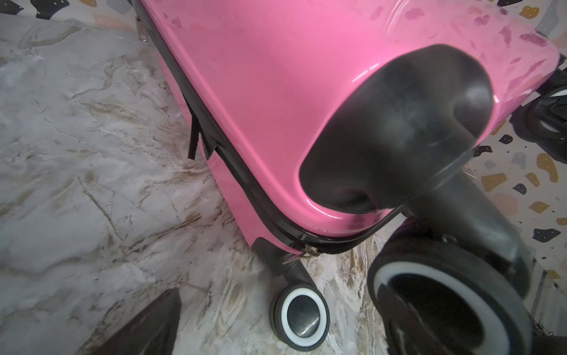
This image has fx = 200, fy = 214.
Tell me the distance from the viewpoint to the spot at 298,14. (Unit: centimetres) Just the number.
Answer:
9.0
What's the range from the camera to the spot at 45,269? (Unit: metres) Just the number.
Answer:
0.178
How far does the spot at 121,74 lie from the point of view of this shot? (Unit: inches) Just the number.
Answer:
12.3
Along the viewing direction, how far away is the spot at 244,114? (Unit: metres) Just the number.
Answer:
0.115
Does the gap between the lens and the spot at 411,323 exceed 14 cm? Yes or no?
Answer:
no
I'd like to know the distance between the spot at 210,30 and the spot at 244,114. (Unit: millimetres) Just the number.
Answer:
54
